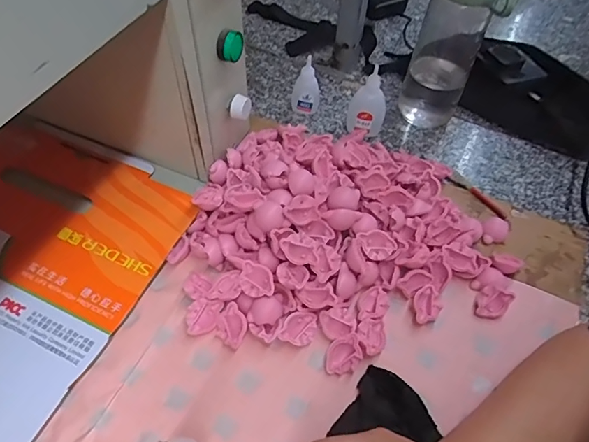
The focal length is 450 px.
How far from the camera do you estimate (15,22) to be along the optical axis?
0.22 meters

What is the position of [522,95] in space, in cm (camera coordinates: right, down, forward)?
(29.0, -15.9, 57.7)

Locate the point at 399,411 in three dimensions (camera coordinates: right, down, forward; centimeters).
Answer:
(8.4, 15.3, 36.5)

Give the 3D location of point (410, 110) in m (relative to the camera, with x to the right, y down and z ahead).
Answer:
(0.147, -0.141, 0.577)

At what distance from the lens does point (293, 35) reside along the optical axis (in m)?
0.68

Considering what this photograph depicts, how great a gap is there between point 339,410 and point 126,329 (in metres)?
0.20

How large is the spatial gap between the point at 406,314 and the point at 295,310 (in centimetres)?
10.4

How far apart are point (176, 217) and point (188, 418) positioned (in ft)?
0.61

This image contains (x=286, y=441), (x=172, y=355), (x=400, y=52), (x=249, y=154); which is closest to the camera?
(x=286, y=441)

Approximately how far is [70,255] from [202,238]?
124 millimetres

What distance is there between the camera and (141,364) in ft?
1.27

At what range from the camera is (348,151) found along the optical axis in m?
0.47

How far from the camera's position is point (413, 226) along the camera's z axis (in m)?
0.44

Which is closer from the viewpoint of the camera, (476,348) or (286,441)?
(286,441)

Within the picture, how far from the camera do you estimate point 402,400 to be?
37.0cm

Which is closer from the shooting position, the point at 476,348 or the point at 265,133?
the point at 476,348

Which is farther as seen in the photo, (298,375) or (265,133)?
(265,133)

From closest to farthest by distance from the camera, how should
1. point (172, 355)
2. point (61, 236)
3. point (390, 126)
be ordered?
point (172, 355) < point (61, 236) < point (390, 126)

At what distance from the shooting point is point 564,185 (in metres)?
0.52

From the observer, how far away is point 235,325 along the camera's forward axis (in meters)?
0.39

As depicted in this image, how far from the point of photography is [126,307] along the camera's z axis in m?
0.40

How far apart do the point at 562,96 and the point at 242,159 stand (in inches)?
16.00

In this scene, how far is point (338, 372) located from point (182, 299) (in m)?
0.15
